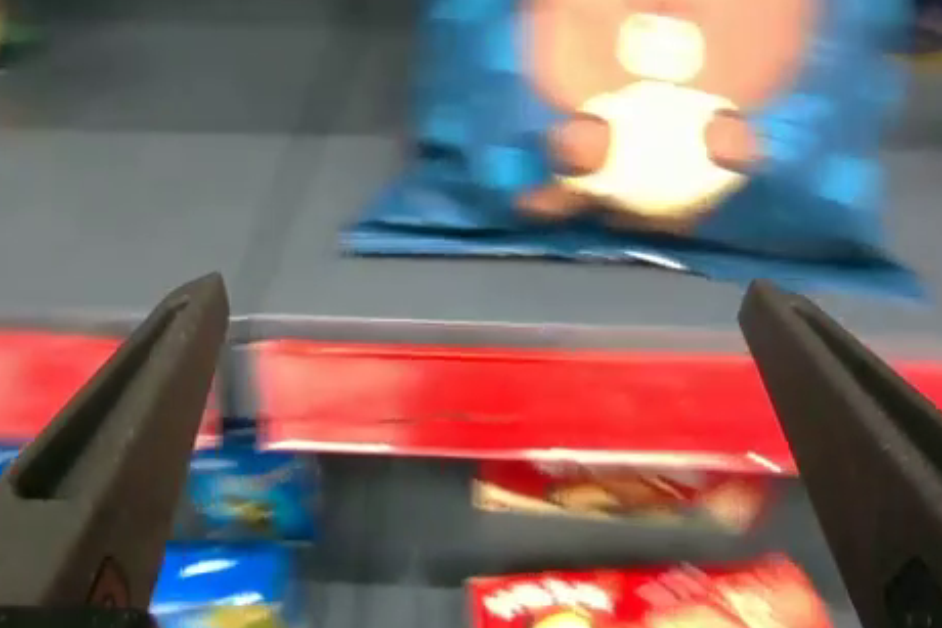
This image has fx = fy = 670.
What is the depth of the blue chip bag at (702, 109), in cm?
23.5
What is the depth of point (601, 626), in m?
0.463
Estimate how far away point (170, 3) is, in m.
0.444
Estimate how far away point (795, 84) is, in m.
0.218
